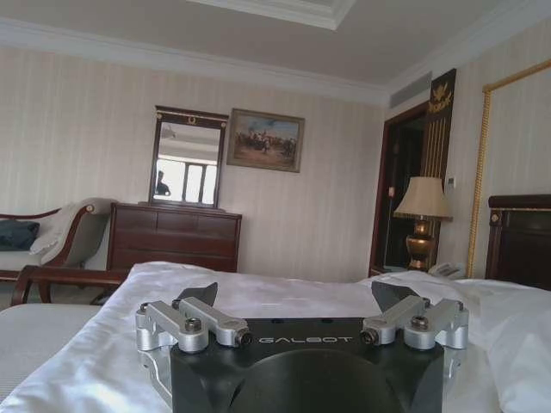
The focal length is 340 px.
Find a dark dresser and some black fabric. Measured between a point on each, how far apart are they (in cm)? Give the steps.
Dark dresser: at (148, 232), depth ≈ 303.5 cm
Black fabric: at (18, 234), depth ≈ 280.7 cm
Gap across the image ≈ 100.5 cm
Depth gap = 303.5 - 280.7 = 22.8 cm
Distance = √(gap across the image² + depth gap²) = √(100.5² + 22.8²) = 103.1 cm
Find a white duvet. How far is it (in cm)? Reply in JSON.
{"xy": [96, 374], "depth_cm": 62.6}
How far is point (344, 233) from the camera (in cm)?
388.4
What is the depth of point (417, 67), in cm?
328.0
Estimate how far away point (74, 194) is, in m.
3.362
